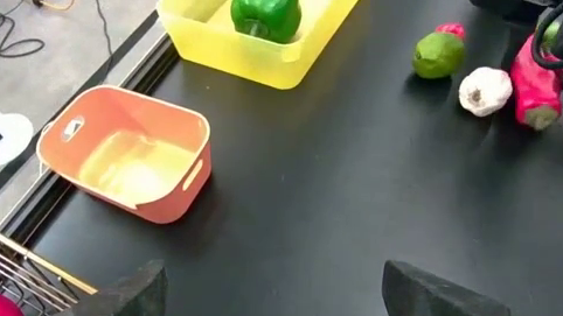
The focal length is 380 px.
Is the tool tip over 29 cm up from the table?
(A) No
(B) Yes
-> (A) No
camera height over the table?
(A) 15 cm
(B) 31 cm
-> (B) 31 cm
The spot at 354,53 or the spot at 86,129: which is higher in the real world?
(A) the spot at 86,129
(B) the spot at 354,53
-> (A) the spot at 86,129
